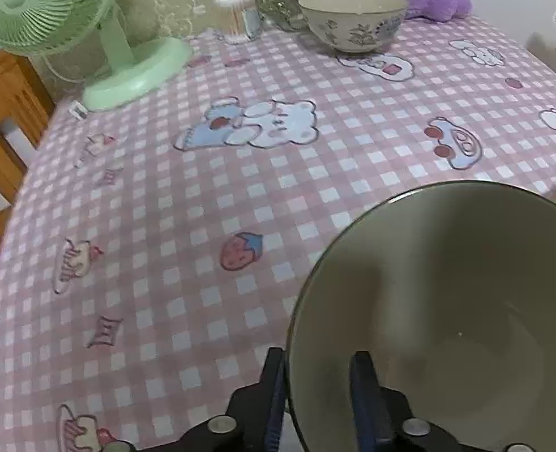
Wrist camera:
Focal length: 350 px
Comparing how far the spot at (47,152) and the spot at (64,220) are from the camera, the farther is the spot at (47,152).
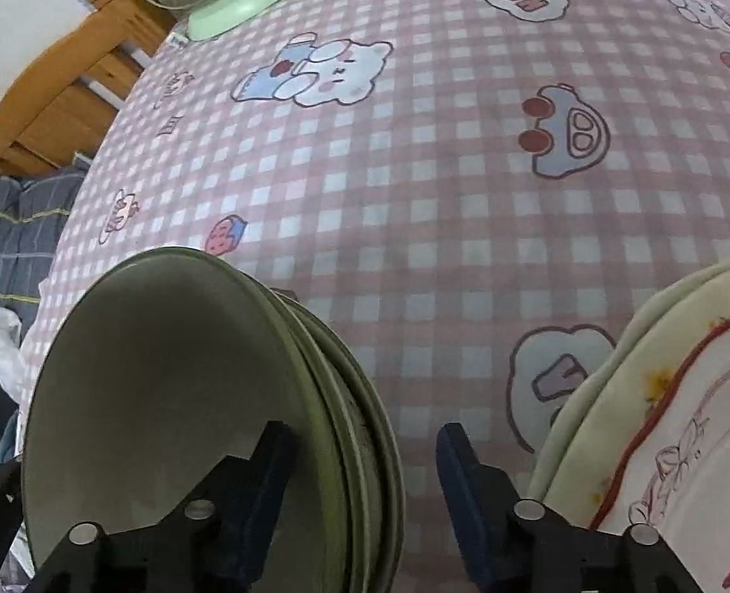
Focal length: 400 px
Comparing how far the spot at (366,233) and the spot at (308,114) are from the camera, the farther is the spot at (308,114).
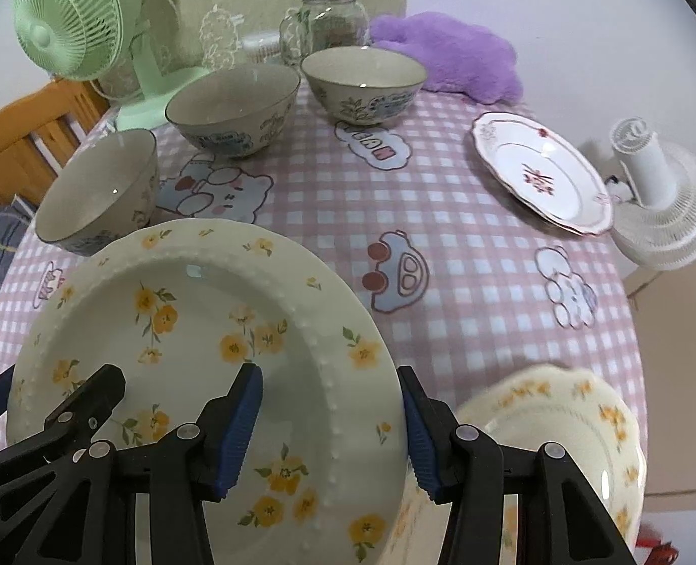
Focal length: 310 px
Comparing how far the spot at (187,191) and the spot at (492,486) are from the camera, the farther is the spot at (187,191).
